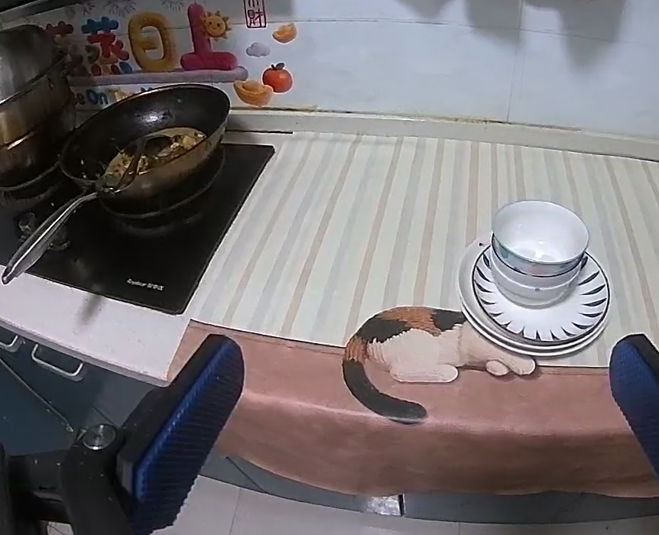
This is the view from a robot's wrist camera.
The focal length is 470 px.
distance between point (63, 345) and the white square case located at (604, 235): white square case not found
the wok located at (147, 150) distance from lens: 0.791 m
viewer distance to point (425, 131): 0.861 m
range to the black hob located at (116, 235): 0.771 m
point (631, 300) observed depth: 0.564 m
